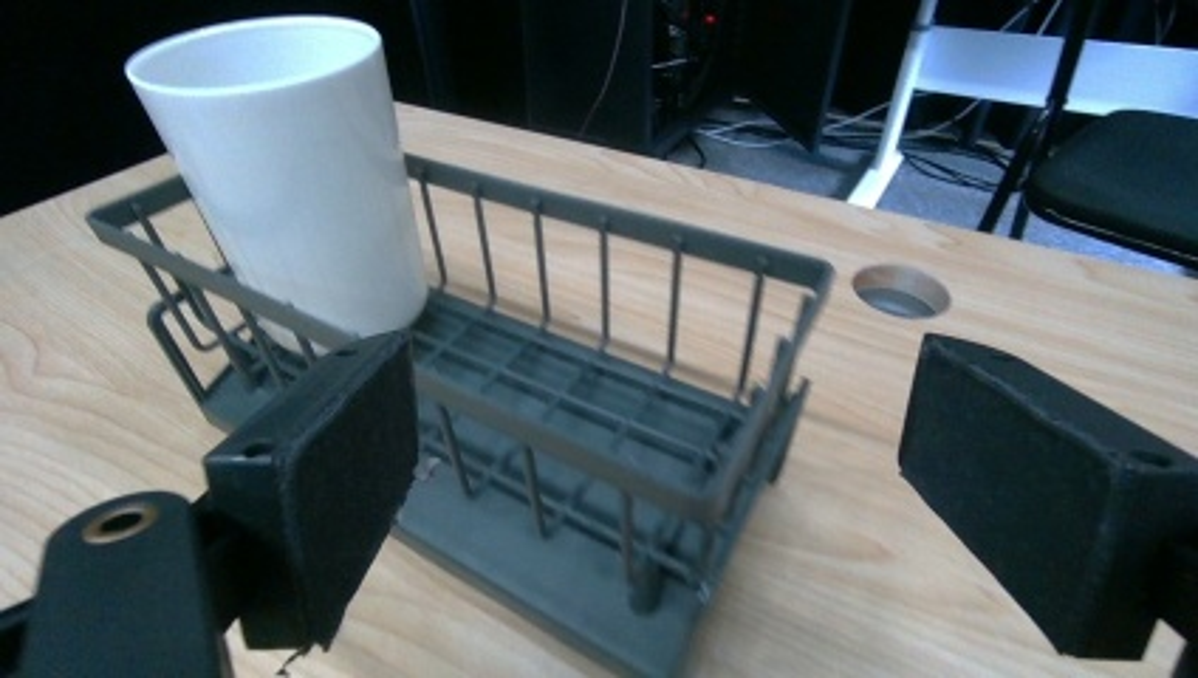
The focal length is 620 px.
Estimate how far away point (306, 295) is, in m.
0.21
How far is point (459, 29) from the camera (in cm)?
135.3
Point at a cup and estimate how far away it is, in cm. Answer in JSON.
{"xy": [264, 91], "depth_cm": 16.2}
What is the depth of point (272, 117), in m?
0.17
